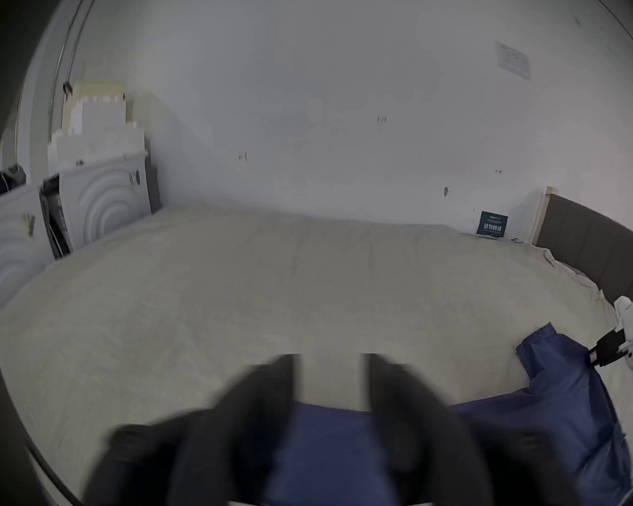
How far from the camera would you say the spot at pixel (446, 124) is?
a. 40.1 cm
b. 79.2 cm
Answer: b.
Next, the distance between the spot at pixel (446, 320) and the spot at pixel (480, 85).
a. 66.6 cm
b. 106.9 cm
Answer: b.
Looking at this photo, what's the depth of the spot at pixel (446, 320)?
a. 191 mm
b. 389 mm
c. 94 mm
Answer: b.
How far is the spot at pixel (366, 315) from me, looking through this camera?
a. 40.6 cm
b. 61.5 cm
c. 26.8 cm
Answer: a.
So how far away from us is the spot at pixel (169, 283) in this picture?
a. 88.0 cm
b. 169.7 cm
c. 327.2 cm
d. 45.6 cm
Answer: d.
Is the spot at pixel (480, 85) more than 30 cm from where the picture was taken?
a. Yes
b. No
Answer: a.
